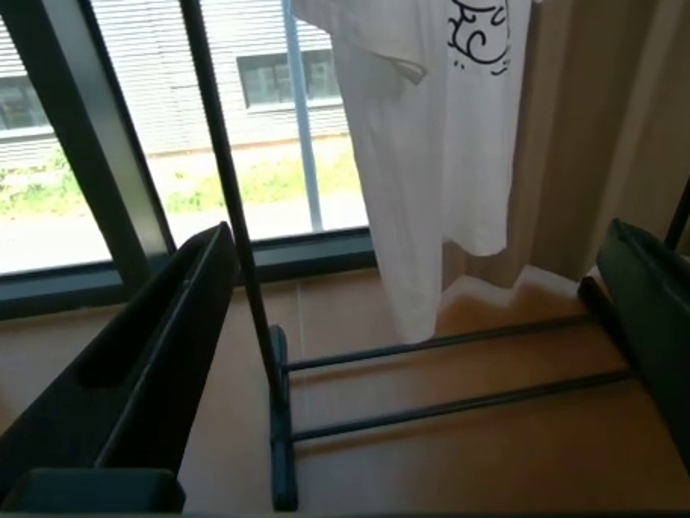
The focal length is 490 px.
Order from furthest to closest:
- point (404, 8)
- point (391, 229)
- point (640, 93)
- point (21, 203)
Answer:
1. point (21, 203)
2. point (640, 93)
3. point (391, 229)
4. point (404, 8)

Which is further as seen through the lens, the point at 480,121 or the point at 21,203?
the point at 21,203

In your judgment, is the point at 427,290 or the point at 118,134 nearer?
the point at 427,290

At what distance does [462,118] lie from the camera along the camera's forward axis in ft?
2.105

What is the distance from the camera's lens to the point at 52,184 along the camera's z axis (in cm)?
152.0

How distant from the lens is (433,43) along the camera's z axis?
0.546 metres

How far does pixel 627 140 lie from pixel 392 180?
0.620 meters

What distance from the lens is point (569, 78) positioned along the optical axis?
2.805 ft

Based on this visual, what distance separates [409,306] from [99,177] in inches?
27.47

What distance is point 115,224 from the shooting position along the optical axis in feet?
3.413

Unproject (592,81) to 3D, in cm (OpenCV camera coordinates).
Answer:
(45.0, -32.4, 86.9)

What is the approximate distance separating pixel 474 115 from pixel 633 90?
432 millimetres

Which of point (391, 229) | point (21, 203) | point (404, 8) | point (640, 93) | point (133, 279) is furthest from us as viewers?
point (21, 203)

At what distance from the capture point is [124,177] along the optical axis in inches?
40.30

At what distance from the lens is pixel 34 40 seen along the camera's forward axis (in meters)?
0.867

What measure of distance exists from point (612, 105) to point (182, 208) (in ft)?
3.428

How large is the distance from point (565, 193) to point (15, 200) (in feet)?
4.936

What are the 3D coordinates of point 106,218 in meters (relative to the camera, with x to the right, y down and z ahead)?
(-0.475, -0.081, 1.034)

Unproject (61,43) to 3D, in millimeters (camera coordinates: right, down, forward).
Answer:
(-475, -363, 870)

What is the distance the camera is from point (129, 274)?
3.639 feet

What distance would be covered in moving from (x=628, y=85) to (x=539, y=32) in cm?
21.8

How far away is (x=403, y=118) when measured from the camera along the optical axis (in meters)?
0.505

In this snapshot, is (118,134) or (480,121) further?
(118,134)
